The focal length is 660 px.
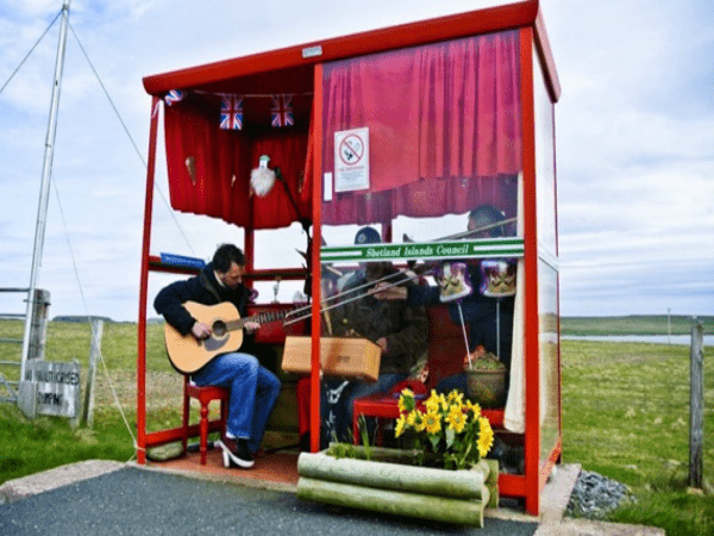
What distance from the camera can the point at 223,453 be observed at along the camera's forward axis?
18.2 ft

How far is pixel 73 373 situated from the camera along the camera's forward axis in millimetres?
7320

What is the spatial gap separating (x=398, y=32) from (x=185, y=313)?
104 inches

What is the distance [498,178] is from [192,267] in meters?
3.06

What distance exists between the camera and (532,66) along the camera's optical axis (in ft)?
13.6

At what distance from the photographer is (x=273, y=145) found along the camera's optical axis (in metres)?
6.81

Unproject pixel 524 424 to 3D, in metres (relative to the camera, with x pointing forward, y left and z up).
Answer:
(4.07, -1.03, -0.96)

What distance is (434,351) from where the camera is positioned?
4.61m

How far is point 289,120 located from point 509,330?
3091mm

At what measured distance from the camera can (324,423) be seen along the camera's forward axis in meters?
4.66

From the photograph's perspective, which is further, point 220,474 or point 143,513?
point 220,474

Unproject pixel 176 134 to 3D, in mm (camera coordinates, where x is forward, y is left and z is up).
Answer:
(5863, 1616, 1200)

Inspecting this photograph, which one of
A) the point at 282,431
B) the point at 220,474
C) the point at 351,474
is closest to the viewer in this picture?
the point at 351,474

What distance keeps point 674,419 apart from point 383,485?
6.68 metres

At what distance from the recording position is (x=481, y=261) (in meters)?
4.20

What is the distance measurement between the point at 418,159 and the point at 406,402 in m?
1.61

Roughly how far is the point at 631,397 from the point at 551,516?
6.94 metres

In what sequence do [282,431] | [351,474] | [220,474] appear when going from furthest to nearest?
[282,431], [220,474], [351,474]

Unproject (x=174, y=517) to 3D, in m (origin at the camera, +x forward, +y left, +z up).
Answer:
(4.01, 1.12, -1.53)

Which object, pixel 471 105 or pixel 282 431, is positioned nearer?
pixel 471 105

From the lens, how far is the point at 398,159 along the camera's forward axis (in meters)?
4.52

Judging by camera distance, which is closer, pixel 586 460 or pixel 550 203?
pixel 550 203

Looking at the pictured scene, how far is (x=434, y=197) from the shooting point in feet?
14.7
